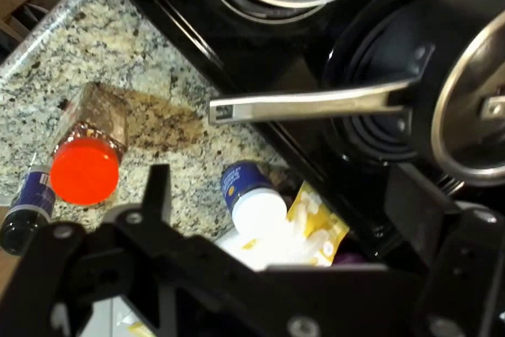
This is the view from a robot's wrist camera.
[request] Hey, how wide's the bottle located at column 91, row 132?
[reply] Something like 2.4 in.
